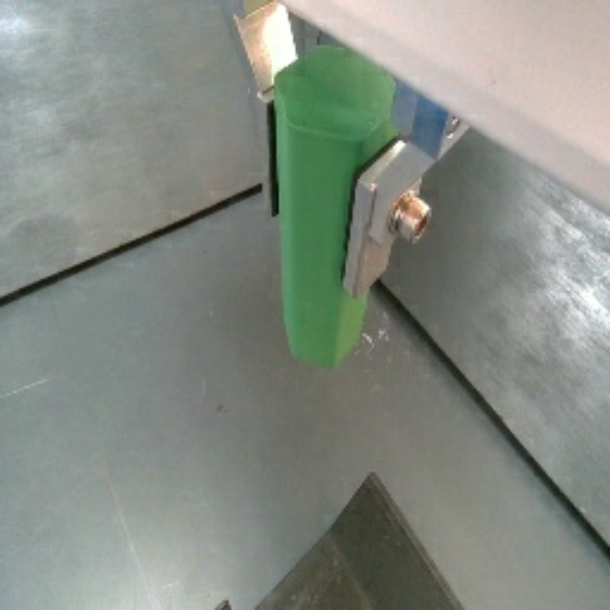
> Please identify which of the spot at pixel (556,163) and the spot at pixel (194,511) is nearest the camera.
The spot at pixel (556,163).
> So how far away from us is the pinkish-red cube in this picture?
No pinkish-red cube in view, so I can't say.
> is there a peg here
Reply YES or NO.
YES.
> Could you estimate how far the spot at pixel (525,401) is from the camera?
About 275 millimeters.
